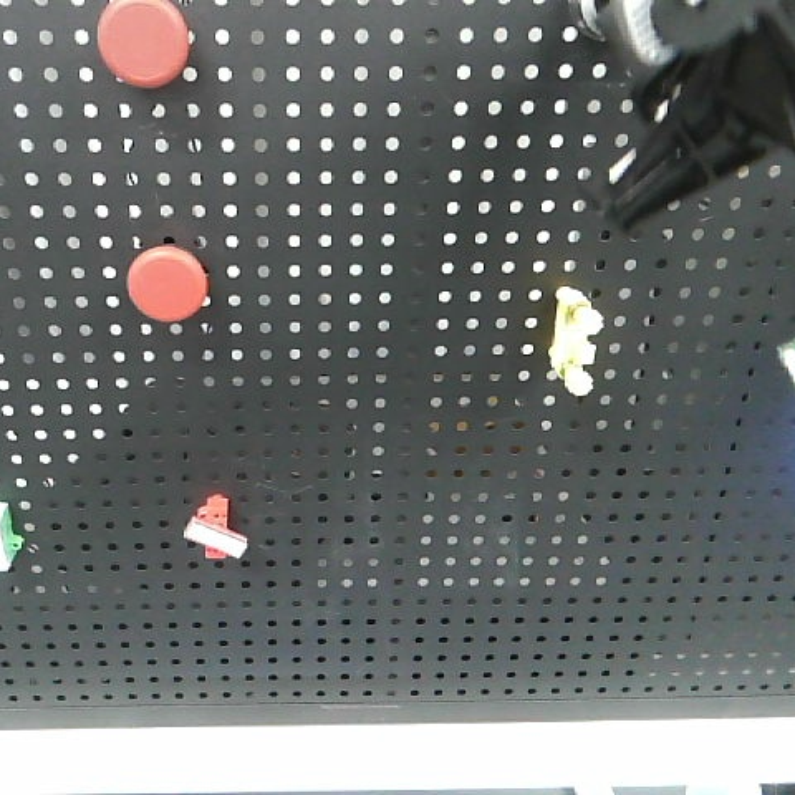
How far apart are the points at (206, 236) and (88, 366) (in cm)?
9.7
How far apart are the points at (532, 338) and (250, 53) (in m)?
0.205
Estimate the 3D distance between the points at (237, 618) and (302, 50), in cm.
33.6
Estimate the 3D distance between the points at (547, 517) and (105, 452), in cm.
26.4
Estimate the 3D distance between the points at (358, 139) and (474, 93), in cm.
5.8
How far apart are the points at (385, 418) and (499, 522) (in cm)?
10.0
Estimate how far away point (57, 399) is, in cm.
44.6
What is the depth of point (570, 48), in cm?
37.9
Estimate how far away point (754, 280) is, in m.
0.430
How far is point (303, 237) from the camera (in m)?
0.411
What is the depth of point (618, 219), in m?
0.304
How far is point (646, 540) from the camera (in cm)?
50.1
